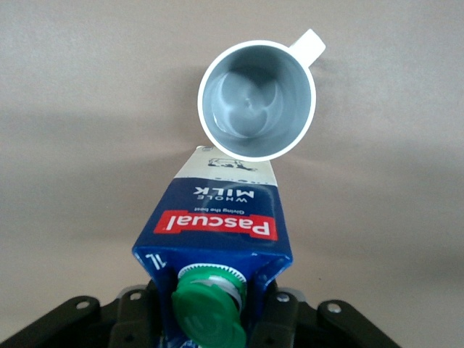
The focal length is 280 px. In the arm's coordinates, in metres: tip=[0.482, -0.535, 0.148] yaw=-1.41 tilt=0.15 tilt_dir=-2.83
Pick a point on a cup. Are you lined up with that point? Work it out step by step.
Cup: pixel (257, 93)
Spot straight below the gripper: (221, 201)
Gap right in the picture ≈ 0.039 m
Gap up in the picture ≈ 0.113 m
Picture right, in the arm's axes = (cos(yaw), sin(yaw)) = (cos(-1.41), sin(-1.41)) = (0.160, -0.987)
Picture up, in the arm's axes = (-sin(yaw), cos(yaw)) = (0.987, 0.160)
Move = gap right · picture right + gap up · picture up = 0.039 · (0.160, -0.987) + 0.113 · (0.987, 0.160) = (0.118, -0.020) m
Goal = tip + move = (0.482, -0.535) + (0.118, -0.020) = (0.600, -0.555) m
Distance to move = √(0.118² + (-0.020)²) = 0.120 m
Lined up (within 0.02 m)? 0.120 ≥ 0.02, so no
